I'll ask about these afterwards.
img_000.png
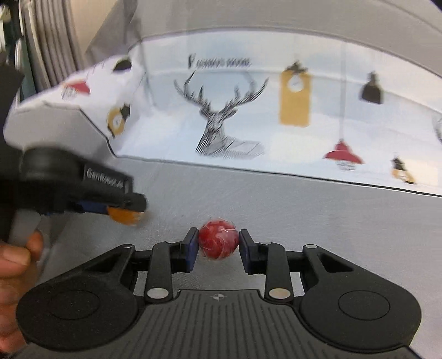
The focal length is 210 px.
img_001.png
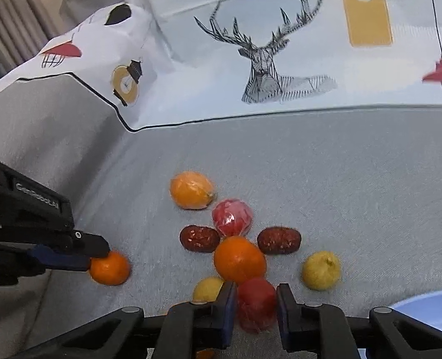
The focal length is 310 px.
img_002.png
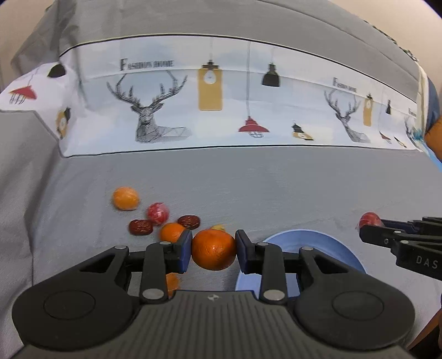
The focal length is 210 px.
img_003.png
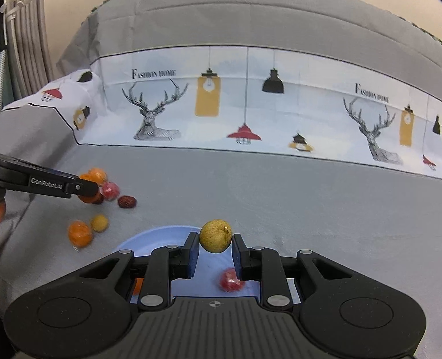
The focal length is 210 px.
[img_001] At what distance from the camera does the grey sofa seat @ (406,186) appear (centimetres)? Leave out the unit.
22.5

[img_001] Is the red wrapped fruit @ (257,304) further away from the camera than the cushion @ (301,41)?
no

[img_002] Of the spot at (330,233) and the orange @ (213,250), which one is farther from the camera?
spot at (330,233)

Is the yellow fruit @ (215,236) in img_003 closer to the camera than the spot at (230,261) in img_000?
yes

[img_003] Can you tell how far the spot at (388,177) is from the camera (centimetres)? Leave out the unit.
40.0

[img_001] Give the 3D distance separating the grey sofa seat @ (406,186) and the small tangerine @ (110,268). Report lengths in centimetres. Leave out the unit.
25.3

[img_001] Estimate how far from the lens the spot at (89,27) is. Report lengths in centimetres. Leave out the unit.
44.5

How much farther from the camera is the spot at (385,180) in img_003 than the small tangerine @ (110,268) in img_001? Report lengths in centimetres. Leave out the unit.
15.0

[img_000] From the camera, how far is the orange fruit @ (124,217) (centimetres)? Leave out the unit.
19.2

